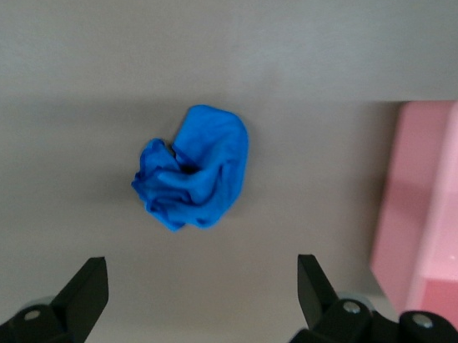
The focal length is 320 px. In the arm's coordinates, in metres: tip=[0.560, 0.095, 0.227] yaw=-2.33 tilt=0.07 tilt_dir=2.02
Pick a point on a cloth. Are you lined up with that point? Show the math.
Cloth: pixel (191, 186)
Going straight down, the gripper lands at: (215, 172)
Gap right in the picture ≈ -0.025 m
Gap up in the picture ≈ -0.013 m
Picture right, in the arm's axes = (cos(yaw), sin(yaw)) = (cos(-2.33), sin(-2.33)) = (-0.688, -0.725)
Picture up, in the arm's axes = (-sin(yaw), cos(yaw)) = (0.725, -0.688)
Move = gap right × picture right + gap up × picture up = -0.025 × (-0.688, -0.725) + (-0.013) × (0.725, -0.688) = (0.008, 0.027) m
New position = tip + move = (0.560, 0.095) + (0.008, 0.027) = (0.568, 0.122) m
Distance to move = √(0.008² + 0.027²) = 0.028 m
Lined up (within 0.02 m)? 0.028 ≥ 0.02, so no
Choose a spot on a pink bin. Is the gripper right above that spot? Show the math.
Pink bin: pixel (417, 218)
Going straight down, the gripper lands at: (215, 172)
Gap right in the picture ≈ 0.198 m
Gap up in the picture ≈ -0.043 m
Picture right, in the arm's axes = (cos(yaw), sin(yaw)) = (cos(-2.33), sin(-2.33)) = (-0.688, -0.725)
Picture up, in the arm's axes = (-sin(yaw), cos(yaw)) = (0.725, -0.688)
Move = gap right × picture right + gap up × picture up = 0.198 × (-0.688, -0.725) + (-0.043) × (0.725, -0.688) = (-0.167, -0.114) m
New position = tip + move = (0.560, 0.095) + (-0.167, -0.114) = (0.393, -0.019) m
Distance to move = √((-0.167)² + (-0.114)²) = 0.202 m
Lined up (within 0.02 m)? 0.202 ≥ 0.02, so no
